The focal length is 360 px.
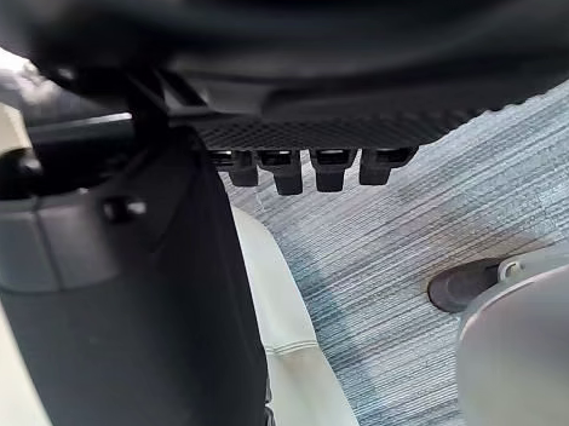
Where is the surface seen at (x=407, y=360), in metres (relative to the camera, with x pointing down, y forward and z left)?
(0.216, 0.518, -0.181)

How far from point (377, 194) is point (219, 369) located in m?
0.551

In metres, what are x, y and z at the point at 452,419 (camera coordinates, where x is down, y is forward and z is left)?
(0.287, 0.484, -0.234)

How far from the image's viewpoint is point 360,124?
7.1 cm

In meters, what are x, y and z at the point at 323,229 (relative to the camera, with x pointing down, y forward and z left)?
(0.028, 0.606, -0.067)

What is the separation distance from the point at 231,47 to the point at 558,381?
15.6 cm

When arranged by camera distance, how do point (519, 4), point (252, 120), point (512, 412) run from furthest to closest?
point (512, 412), point (252, 120), point (519, 4)

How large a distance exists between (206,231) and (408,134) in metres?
0.047

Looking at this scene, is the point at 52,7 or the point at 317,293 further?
the point at 317,293

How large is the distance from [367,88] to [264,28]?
0.016 m

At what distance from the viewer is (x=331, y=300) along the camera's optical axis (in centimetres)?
57.6

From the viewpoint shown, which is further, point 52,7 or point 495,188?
point 495,188

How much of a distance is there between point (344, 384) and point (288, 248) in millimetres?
233

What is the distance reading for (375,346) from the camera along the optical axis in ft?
1.761

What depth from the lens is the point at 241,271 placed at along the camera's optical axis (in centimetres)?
6.8

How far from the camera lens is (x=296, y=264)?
2.006 ft

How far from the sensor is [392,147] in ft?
0.278

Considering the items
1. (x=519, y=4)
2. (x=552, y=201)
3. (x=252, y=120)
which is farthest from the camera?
(x=552, y=201)

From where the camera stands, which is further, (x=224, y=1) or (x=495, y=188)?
(x=495, y=188)

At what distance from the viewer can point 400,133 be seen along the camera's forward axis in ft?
0.247

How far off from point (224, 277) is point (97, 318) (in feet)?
0.064

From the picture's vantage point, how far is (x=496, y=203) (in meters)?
0.512

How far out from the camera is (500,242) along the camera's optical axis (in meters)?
0.500
